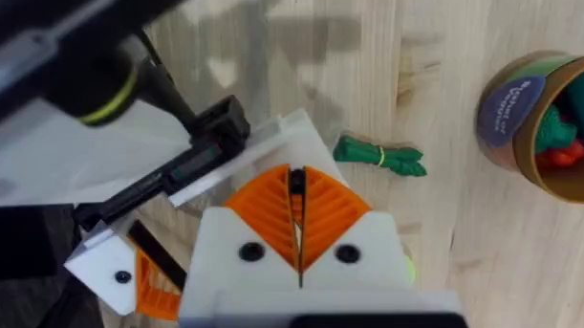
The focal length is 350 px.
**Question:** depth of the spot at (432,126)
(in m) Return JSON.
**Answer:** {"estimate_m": 0.397}

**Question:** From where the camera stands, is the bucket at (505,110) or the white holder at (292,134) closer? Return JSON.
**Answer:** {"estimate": "white holder"}

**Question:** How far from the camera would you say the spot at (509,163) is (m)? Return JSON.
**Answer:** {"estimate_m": 0.356}

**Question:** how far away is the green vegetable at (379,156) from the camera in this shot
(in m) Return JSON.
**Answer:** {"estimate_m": 0.376}

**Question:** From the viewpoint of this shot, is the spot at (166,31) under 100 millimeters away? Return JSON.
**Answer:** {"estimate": false}

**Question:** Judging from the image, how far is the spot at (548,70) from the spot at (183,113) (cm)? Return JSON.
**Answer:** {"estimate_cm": 32.7}

